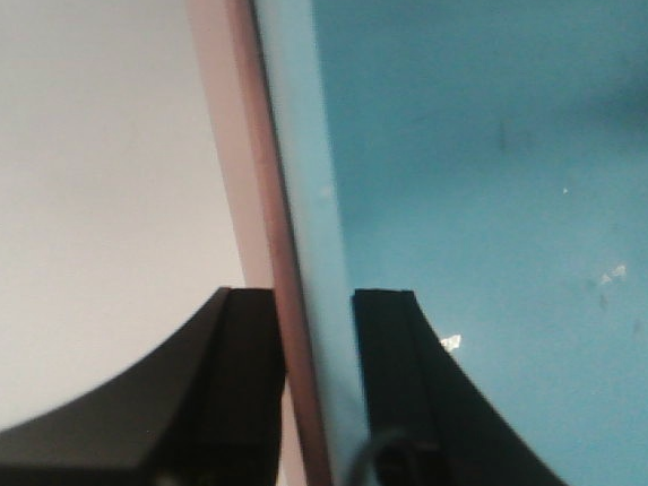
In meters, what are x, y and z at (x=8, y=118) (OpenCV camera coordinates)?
(-0.157, -0.062, 0.272)

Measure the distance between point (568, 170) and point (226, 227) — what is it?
20.3 centimetres

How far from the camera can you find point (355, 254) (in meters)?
0.197

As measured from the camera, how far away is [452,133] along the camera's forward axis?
0.191 meters

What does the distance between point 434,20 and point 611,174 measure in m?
0.087

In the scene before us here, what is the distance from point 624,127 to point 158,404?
0.646 feet

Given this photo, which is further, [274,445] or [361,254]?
[361,254]

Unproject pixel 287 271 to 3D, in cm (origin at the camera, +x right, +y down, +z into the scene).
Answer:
(-0.6, 0.5, 9.1)

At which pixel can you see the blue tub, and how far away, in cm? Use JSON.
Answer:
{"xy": [477, 164], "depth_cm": 19.5}

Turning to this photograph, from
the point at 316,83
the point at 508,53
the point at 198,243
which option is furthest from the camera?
the point at 198,243

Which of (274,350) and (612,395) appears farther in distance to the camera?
(612,395)

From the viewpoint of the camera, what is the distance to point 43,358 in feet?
1.028

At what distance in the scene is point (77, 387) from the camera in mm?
311

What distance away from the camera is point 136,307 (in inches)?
13.13

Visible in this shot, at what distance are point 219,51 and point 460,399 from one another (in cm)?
15.2

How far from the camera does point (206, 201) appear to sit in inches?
12.49

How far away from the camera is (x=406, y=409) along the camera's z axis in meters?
0.080

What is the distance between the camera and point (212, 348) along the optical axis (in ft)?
0.301
